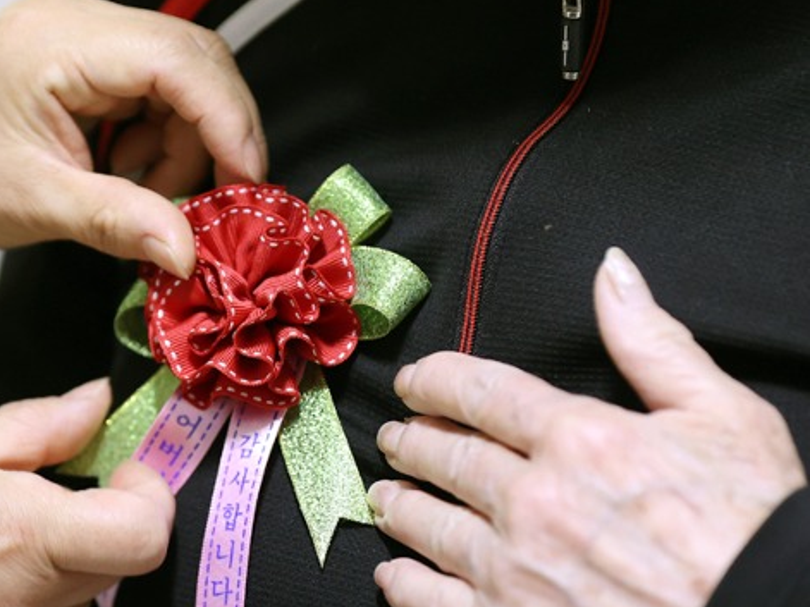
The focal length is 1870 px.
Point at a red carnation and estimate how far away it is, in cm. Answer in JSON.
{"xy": [255, 298], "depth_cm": 46.9}
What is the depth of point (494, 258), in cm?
44.9
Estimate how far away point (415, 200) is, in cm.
47.2
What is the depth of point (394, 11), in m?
0.491
